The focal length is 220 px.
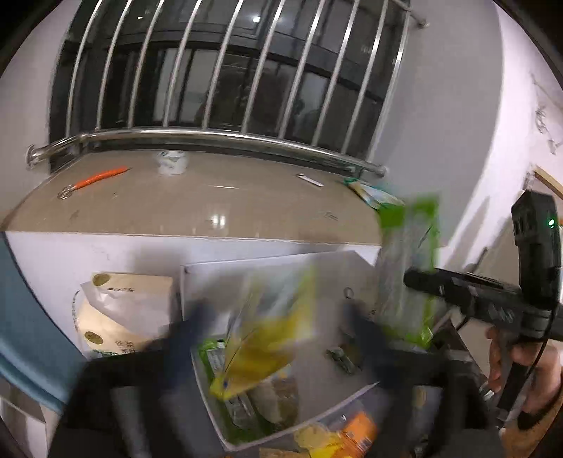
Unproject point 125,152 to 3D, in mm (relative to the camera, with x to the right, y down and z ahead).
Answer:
(-525, -316, 565)

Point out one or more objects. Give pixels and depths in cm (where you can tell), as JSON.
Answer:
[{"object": "white box", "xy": [334, 276], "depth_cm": 37.5}, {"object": "orange pen", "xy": [99, 178], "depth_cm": 36.1}, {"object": "stone window sill", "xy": [197, 208]}, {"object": "yellow bag", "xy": [257, 349]}]

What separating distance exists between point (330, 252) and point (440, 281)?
0.677 feet

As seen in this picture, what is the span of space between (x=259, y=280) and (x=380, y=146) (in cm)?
88.3

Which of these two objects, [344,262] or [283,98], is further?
[283,98]

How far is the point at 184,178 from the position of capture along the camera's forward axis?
1.501 feet

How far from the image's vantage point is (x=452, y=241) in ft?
1.81

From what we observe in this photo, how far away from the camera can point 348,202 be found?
60.4cm

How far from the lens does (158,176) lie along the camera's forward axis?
44.3 cm

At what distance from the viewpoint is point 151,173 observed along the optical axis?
0.45 metres

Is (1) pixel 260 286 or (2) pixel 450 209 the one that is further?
(2) pixel 450 209

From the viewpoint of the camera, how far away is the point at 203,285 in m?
0.26

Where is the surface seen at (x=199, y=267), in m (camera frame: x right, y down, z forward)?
(-0.093, 0.029, 0.246)

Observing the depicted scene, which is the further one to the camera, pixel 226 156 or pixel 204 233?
pixel 226 156

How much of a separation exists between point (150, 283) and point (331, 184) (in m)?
0.65

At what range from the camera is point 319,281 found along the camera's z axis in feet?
1.19

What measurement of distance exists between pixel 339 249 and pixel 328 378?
0.22 meters

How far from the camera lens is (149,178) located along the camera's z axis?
0.42 m
